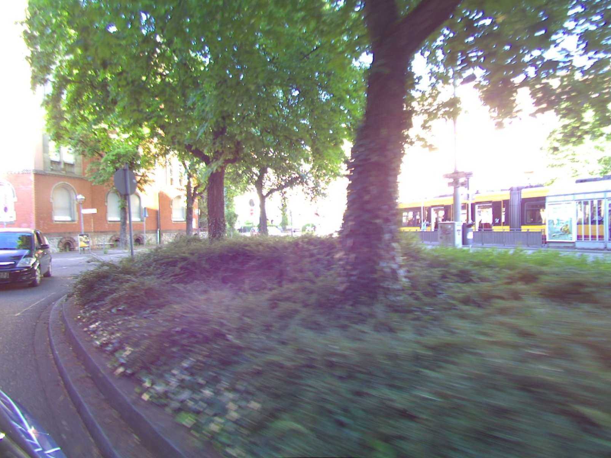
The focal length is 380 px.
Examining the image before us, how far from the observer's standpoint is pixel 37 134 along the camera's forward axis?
84.1 ft

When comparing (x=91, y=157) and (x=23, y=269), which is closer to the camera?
(x=23, y=269)

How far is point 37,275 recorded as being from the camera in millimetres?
10742

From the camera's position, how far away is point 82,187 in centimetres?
2892

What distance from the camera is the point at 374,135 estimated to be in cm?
434

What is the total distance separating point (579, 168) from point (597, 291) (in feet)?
124

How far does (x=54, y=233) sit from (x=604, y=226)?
32.8 meters

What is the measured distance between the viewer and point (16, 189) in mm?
25381

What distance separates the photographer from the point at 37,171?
1011 inches

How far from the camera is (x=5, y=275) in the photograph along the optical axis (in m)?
9.91

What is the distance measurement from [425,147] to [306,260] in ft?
10.5

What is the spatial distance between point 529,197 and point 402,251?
20.9 meters

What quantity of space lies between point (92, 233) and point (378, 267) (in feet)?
99.9

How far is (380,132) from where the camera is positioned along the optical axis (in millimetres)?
4308

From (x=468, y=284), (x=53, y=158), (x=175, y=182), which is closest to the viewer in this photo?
(x=468, y=284)

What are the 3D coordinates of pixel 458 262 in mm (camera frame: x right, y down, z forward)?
(2412, 510, 5880)

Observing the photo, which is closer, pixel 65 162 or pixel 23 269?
pixel 23 269

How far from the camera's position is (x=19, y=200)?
25.4 meters

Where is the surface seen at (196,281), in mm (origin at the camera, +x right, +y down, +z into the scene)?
(-1816, 860, 6490)

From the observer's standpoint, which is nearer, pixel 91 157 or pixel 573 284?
pixel 573 284

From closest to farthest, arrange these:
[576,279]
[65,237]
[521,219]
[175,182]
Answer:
[576,279], [521,219], [65,237], [175,182]

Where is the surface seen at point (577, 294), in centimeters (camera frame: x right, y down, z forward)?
(274, 64, 370)

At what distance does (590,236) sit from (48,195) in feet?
107
